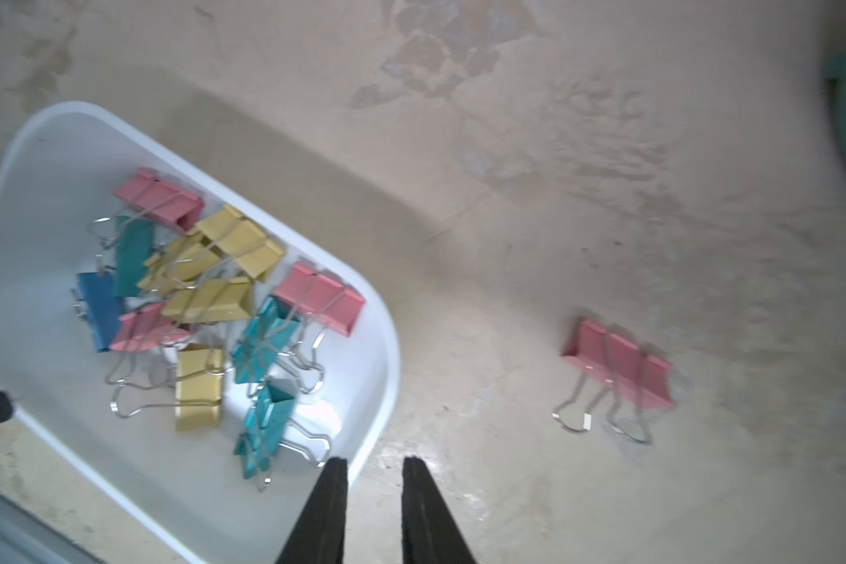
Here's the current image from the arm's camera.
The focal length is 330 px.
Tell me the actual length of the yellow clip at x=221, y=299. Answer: 5.6 centimeters
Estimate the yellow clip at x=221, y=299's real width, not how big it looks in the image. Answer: 2.6 centimeters
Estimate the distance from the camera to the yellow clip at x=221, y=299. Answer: 21.5 centimeters
